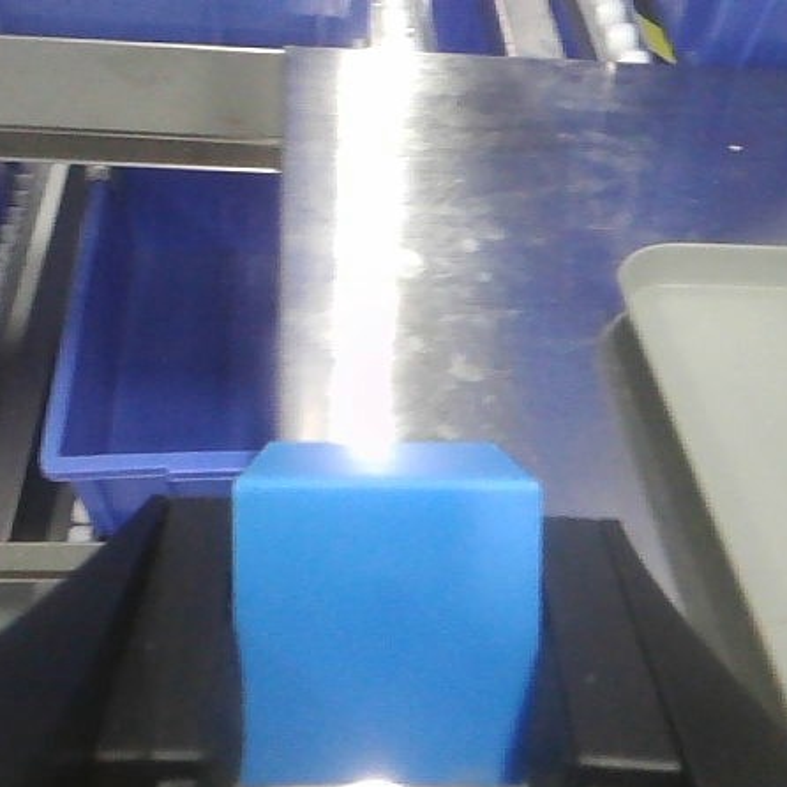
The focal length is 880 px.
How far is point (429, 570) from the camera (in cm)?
9.4
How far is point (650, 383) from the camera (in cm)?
34.6
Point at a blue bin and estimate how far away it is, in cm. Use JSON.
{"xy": [159, 406], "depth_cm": 97.6}
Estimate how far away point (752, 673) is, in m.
0.266
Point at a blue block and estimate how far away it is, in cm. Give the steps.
Pixel: (390, 599)
Edges: (235, 614), (539, 614)
Size in pixels = 539 - 235 = 304 px
Actual size ≈ 3.3 cm
Distance from the camera = focal length × actual size / size in pixels = 880 × 3.3 / 304 = 9.6 cm
